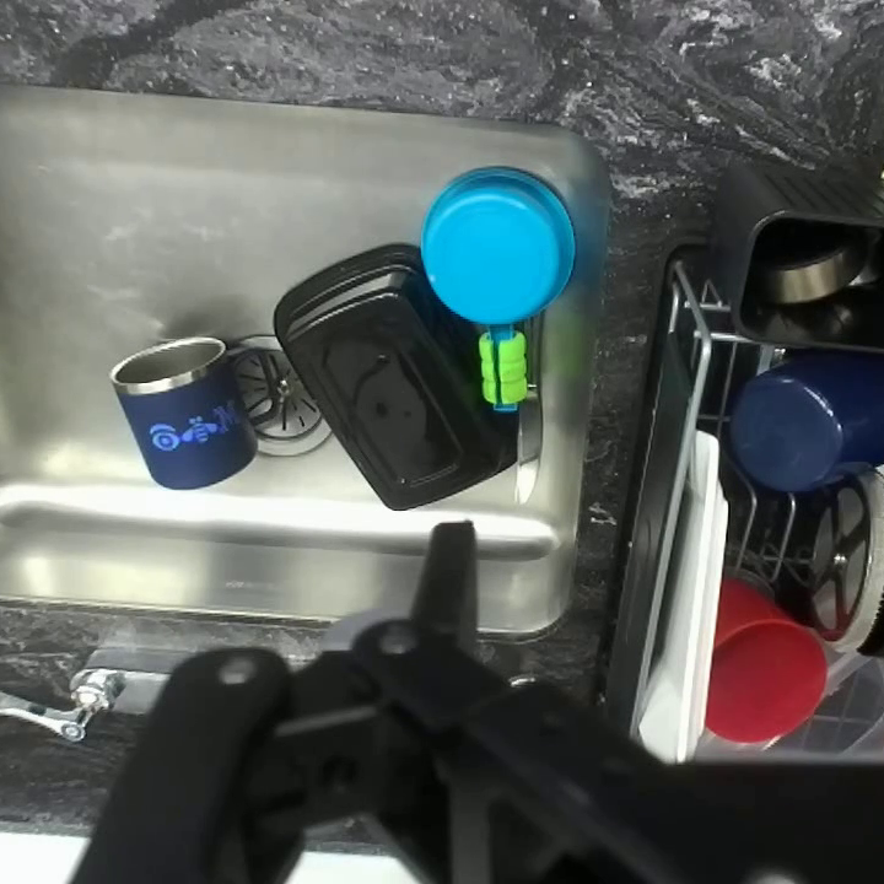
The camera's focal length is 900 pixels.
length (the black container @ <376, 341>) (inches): 8.3
